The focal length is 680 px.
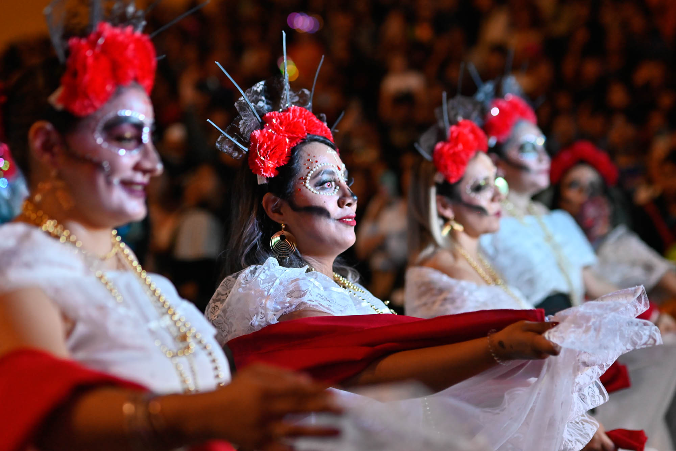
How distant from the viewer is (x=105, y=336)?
133cm

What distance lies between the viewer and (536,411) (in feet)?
6.64

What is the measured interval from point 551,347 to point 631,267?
2751mm

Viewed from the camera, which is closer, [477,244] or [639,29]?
[477,244]

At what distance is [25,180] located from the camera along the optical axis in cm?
152

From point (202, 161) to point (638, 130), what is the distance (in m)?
3.81

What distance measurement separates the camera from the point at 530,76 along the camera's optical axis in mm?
6539

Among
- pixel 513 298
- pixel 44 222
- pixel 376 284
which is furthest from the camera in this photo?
pixel 376 284

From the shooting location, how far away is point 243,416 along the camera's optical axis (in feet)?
3.66

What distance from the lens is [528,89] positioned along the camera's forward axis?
256 inches

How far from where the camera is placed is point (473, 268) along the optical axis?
3154mm

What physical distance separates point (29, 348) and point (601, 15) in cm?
641

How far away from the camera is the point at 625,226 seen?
454cm

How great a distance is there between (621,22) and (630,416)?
4.36 m

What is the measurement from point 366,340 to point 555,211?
2577 mm

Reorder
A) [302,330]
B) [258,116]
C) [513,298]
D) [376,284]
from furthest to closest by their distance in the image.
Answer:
[376,284], [513,298], [258,116], [302,330]

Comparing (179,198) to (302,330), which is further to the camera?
(179,198)

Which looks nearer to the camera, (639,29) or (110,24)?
(110,24)

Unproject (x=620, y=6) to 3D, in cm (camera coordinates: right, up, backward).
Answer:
(263, 204, -637)

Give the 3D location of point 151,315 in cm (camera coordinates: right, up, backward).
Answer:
(-40, -19, -146)

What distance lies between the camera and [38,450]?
1.21 m

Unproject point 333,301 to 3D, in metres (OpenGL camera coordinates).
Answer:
(-0.01, -0.25, -2.22)

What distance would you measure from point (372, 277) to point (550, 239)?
77.9 inches
